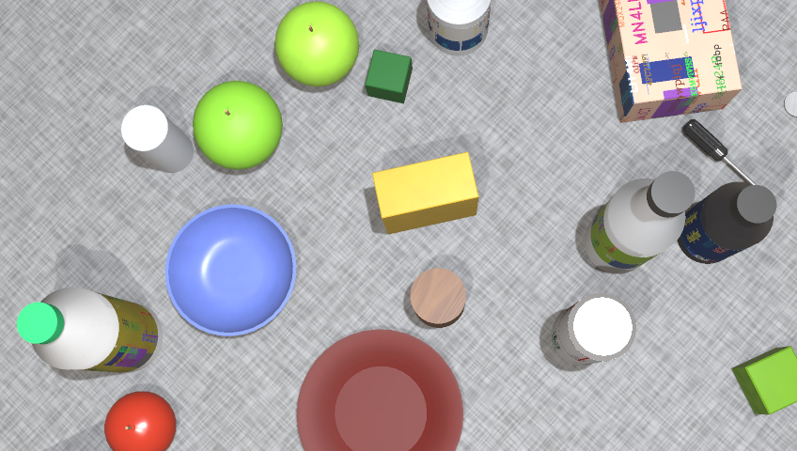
what depth is the screwdriver located at x=710, y=145 at
(A) 3.444 meters (B) 0.903 meters (C) 1.764 meters
(B) 0.903 meters
Depth check: is the plate located at x=380, y=396 in front of the can located at x=594, y=330 from the camera's point of view?
(A) No (B) Yes
(A) No
Which is the more faraway one, the box located at x=427, y=193 or the spot at x=257, y=7?
(A) the box located at x=427, y=193 (B) the spot at x=257, y=7
(B) the spot at x=257, y=7
What's the spatial distance between the screwdriver located at x=710, y=145 and the can located at x=594, y=330?
(A) 0.134 meters (B) 0.247 meters
(B) 0.247 meters
